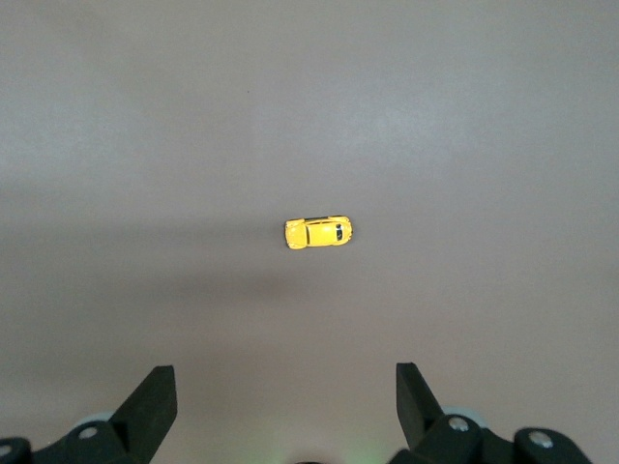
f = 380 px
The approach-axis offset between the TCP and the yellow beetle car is 41.9 cm.
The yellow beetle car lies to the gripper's right.
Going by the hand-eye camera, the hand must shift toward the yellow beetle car up.
